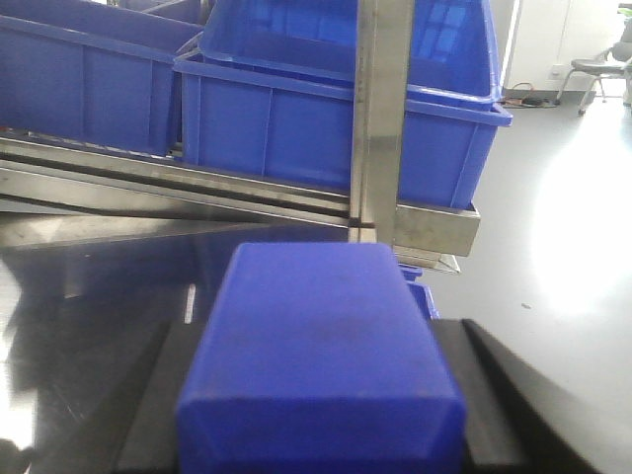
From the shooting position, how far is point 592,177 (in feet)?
9.046

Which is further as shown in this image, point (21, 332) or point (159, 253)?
point (159, 253)

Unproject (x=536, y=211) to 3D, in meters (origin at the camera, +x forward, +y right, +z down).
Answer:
(2.359, 1.067, -0.043)

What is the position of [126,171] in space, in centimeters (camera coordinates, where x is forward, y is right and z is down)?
(71.3, -27.4, -7.2)

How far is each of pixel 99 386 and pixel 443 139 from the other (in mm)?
525

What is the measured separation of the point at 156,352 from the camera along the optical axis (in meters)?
0.096

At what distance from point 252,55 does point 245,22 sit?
6.7cm

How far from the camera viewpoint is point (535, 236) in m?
2.135

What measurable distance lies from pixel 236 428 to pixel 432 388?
2.8 centimetres

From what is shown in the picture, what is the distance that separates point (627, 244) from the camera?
2.068 meters

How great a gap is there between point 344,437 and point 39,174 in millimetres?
731

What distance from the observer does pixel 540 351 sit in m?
1.471

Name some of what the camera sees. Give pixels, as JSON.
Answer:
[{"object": "office chair", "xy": [592, 69]}]

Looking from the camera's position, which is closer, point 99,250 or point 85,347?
point 85,347

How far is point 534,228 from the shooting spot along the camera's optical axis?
2212 mm

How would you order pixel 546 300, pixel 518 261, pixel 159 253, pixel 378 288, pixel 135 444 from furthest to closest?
1. pixel 518 261
2. pixel 546 300
3. pixel 159 253
4. pixel 378 288
5. pixel 135 444

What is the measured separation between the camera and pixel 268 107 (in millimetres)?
689

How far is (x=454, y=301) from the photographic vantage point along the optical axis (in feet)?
5.585
